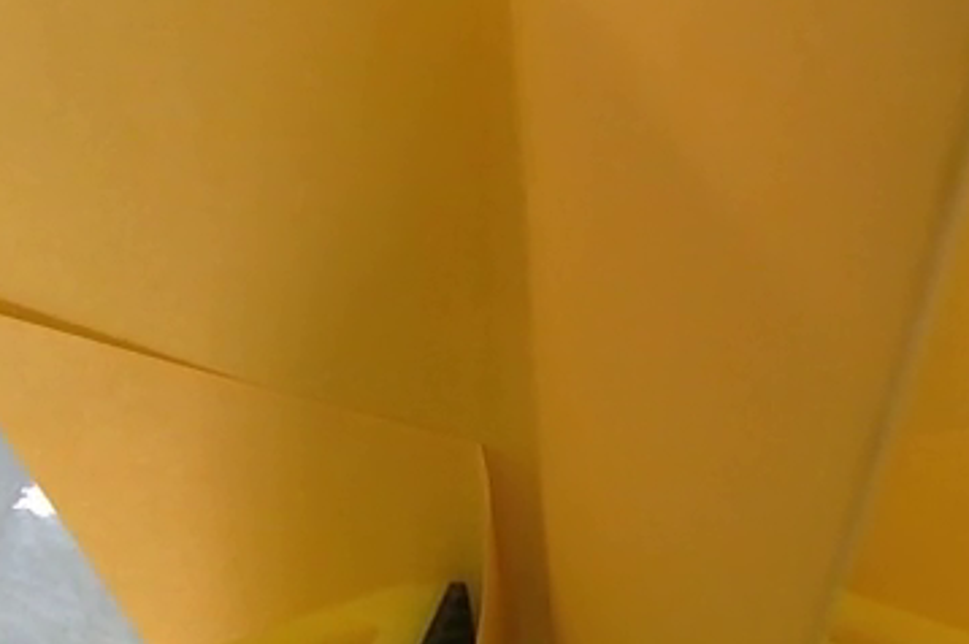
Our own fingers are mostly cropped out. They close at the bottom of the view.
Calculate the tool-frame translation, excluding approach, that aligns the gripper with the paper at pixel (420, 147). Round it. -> 1 centimeter to the left, then 4 centimeters up
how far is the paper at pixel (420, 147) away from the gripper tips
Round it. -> around 4 centimeters
